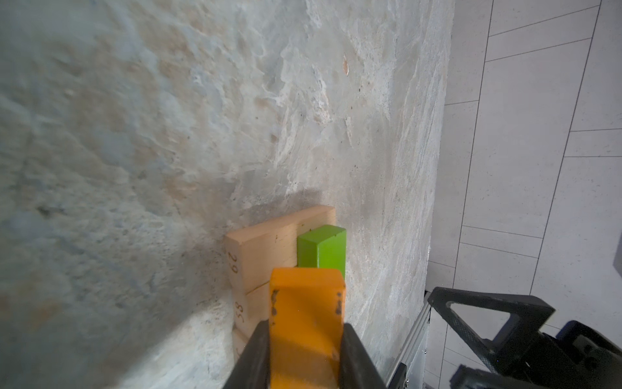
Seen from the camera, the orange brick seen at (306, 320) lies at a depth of 3 inches.
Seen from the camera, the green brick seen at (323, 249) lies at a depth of 5 inches.
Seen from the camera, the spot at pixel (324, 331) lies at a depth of 3 inches.
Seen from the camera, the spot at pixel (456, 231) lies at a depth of 19 inches.
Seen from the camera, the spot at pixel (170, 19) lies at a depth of 3 inches.
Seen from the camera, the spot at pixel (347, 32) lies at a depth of 6 inches.
